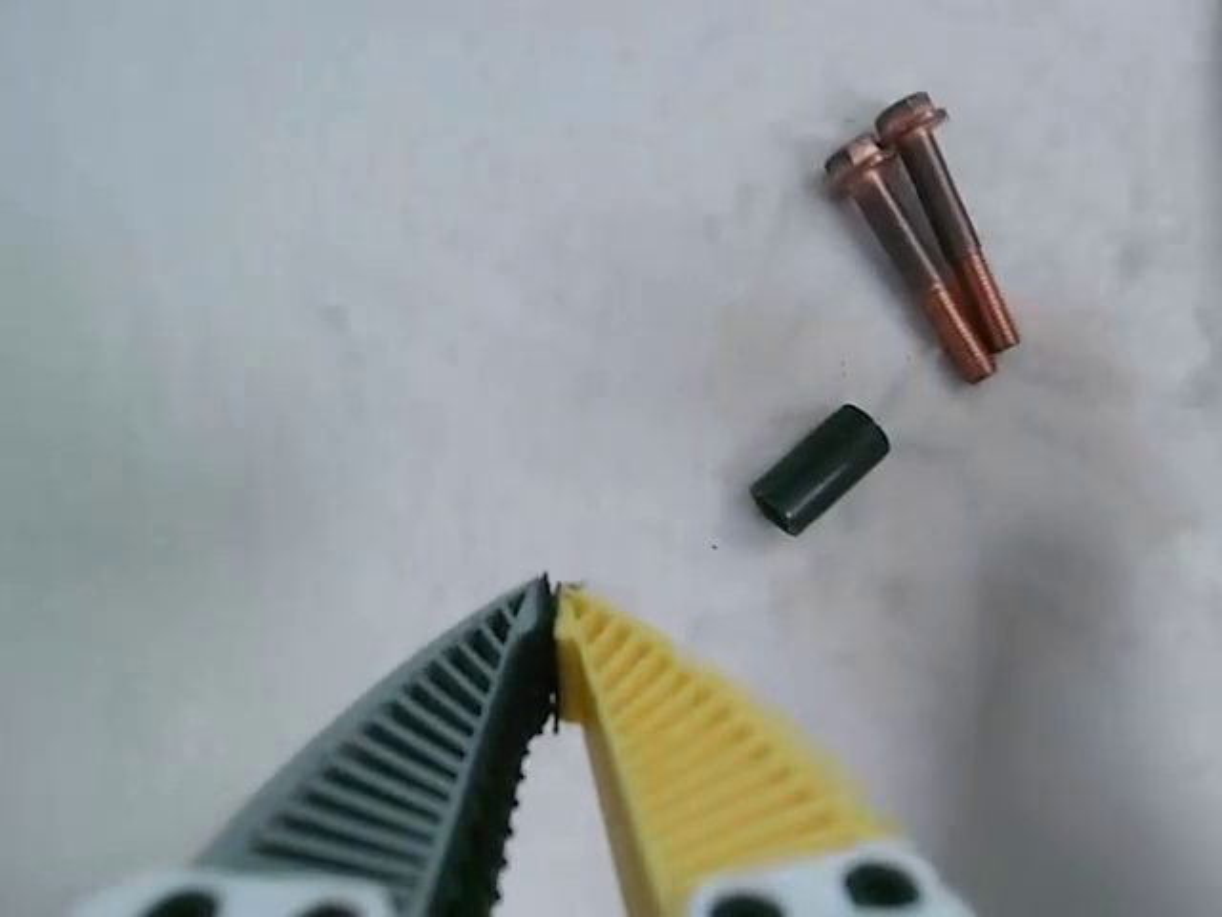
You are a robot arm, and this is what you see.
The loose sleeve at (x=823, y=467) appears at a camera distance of 22.2 cm.
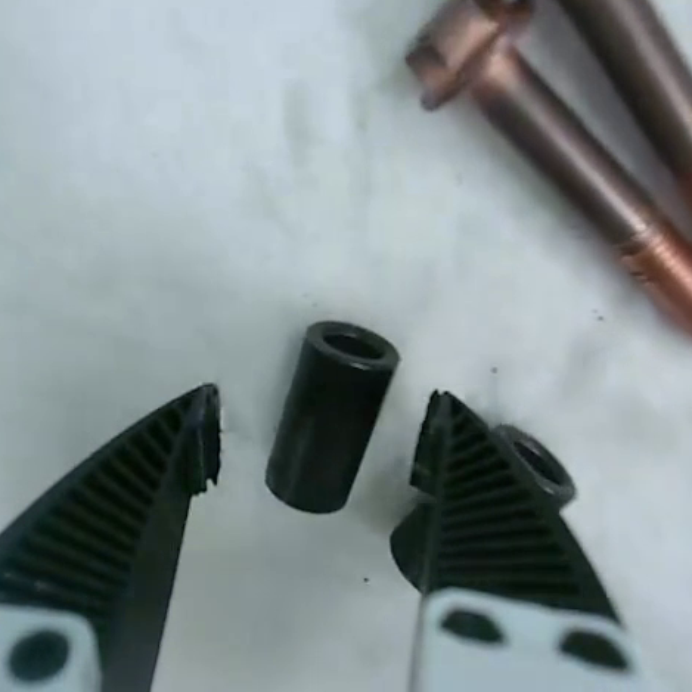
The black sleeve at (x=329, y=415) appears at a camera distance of 13.9 cm.
